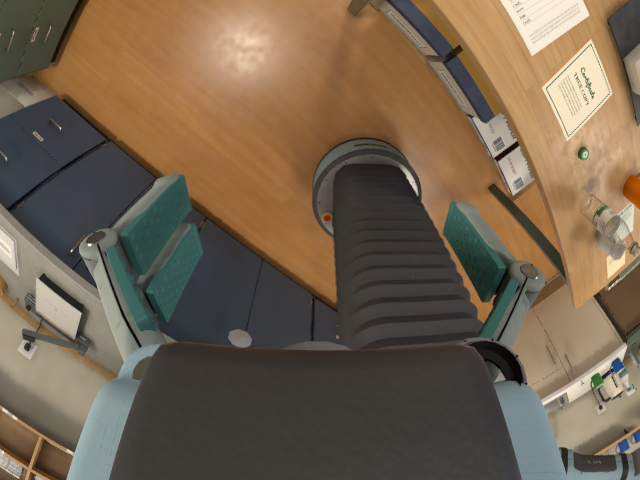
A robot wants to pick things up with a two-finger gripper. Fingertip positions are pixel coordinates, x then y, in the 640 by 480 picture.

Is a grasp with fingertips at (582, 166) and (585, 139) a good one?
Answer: Yes

